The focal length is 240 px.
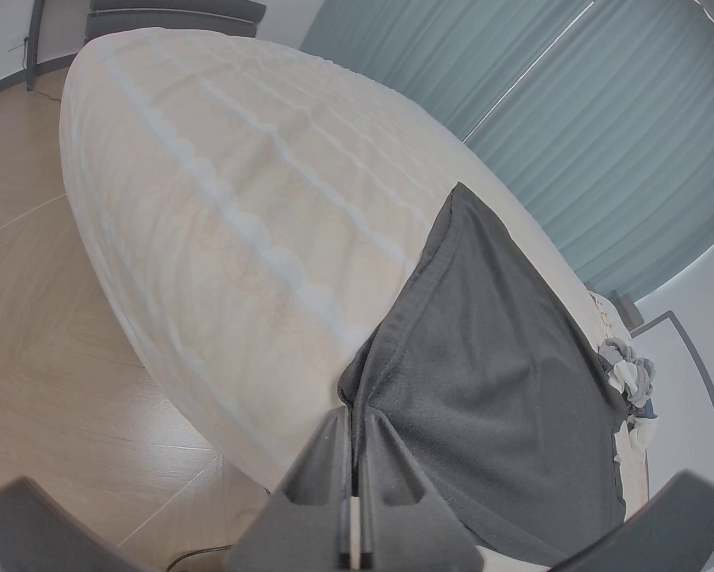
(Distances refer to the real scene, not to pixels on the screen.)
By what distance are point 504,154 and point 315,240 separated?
5.519 feet

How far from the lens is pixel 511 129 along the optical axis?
1.166 m

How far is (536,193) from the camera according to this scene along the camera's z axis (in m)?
1.259

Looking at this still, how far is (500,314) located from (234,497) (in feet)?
1.679

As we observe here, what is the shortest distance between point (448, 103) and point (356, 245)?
1.728 m

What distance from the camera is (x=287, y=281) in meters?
0.116

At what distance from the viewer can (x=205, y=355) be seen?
98 millimetres

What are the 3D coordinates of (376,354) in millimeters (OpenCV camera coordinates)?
(10, 34, 117)

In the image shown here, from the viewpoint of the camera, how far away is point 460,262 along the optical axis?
0.219 m

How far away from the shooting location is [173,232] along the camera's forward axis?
10.2 cm

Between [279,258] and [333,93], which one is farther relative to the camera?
[333,93]

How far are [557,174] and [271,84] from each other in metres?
1.680

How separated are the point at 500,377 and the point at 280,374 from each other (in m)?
0.172

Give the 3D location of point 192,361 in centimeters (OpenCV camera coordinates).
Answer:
(-8.3, 3.8, 10.2)

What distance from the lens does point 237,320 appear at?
0.100m

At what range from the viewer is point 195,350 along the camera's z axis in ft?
0.326

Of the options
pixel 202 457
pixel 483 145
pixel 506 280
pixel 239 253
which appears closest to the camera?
pixel 239 253

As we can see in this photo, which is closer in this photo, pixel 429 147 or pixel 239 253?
pixel 239 253

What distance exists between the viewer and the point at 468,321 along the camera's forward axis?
18.3 cm

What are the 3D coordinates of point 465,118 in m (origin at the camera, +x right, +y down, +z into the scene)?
(0.701, -1.079, 1.272)

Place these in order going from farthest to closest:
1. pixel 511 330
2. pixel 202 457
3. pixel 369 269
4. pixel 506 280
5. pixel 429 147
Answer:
pixel 429 147 → pixel 202 457 → pixel 506 280 → pixel 511 330 → pixel 369 269

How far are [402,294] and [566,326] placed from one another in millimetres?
371
